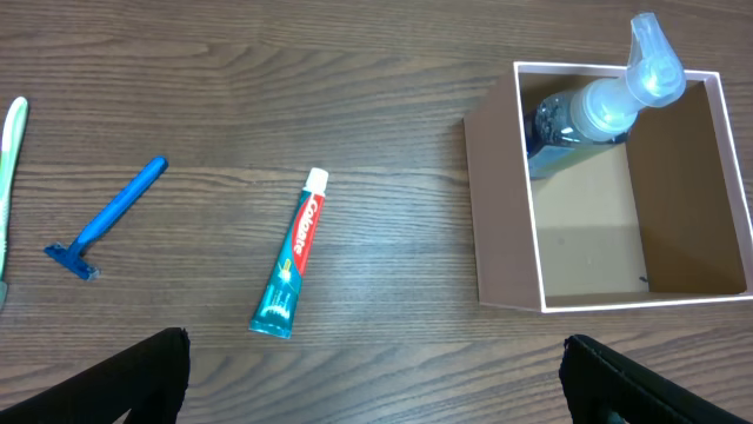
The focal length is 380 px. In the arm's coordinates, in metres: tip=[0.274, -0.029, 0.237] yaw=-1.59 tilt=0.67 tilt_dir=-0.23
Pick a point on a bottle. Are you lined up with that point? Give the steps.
Bottle: at (579, 124)
Spot straight below the gripper: (329, 305)
Error right in the image ≈ 0.168 m
Error up in the image ≈ 0.132 m
Image right, in the arm's axes = (cos(yaw), sin(yaw)) = (cos(-1.59), sin(-1.59)) = (-0.019, -1.000)
Image up, in the arm's axes = (-sin(yaw), cos(yaw)) = (1.000, -0.019)
Move = error right × image right + error up × image up = 0.168 × (-0.019, -1.000) + 0.132 × (1.000, -0.019) = (0.129, -0.171) m
New position = tip + move = (0.274, -0.029) + (0.129, -0.171) = (0.403, -0.200) m
Distance to move = √(0.129² + (-0.171)²) = 0.214 m
Lined up (within 0.02 m)? 0.214 ≥ 0.02, so no
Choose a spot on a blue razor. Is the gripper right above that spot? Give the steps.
Blue razor: at (64, 254)
Spot straight below the gripper: (329, 305)
Error right in the image ≈ -0.211 m
Error up in the image ≈ 0.038 m
Image right, in the arm's axes = (cos(yaw), sin(yaw)) = (cos(-1.59), sin(-1.59)) = (-0.019, -1.000)
Image up, in the arm's axes = (-sin(yaw), cos(yaw)) = (1.000, -0.019)
Move = error right × image right + error up × image up = -0.211 × (-0.019, -1.000) + 0.038 × (1.000, -0.019) = (0.042, 0.210) m
New position = tip + move = (0.274, -0.029) + (0.042, 0.210) = (0.316, 0.181) m
Distance to move = √(0.042² + 0.210²) = 0.214 m
Lined up (within 0.02 m)? 0.214 ≥ 0.02, so no
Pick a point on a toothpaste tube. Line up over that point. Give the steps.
Toothpaste tube: at (275, 312)
Spot straight below the gripper: (329, 305)
Error right in the image ≈ -0.045 m
Error up in the image ≈ -0.005 m
Image right, in the arm's axes = (cos(yaw), sin(yaw)) = (cos(-1.59), sin(-1.59)) = (-0.019, -1.000)
Image up, in the arm's axes = (-sin(yaw), cos(yaw)) = (1.000, -0.019)
Move = error right × image right + error up × image up = -0.045 × (-0.019, -1.000) + (-0.005) × (1.000, -0.019) = (-0.004, 0.045) m
New position = tip + move = (0.274, -0.029) + (-0.004, 0.045) = (0.270, 0.016) m
Distance to move = √((-0.004)² + 0.045²) = 0.045 m
Already lined up (within 0.02 m)? 0.045 ≥ 0.02, so no
